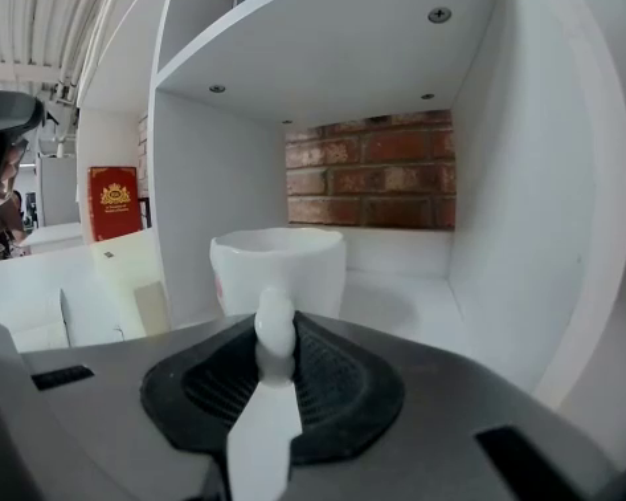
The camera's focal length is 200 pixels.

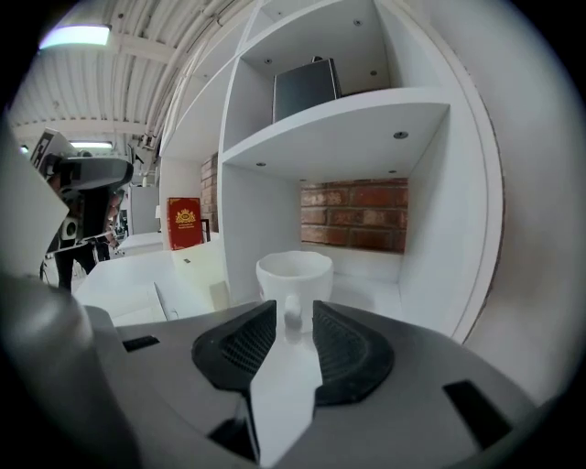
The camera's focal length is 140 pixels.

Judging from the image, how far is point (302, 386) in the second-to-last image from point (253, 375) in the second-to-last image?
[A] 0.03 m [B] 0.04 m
A
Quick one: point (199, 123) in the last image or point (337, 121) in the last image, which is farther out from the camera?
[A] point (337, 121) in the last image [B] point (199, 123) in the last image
B
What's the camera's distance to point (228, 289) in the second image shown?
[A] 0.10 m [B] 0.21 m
B
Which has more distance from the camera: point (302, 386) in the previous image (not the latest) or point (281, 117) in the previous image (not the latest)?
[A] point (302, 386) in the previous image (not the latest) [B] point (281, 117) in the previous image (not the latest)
B
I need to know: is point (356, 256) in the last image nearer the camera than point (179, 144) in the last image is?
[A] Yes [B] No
A
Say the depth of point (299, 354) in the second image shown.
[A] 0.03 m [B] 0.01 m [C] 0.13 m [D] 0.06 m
C
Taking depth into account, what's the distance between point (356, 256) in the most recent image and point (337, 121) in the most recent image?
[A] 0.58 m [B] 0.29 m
B
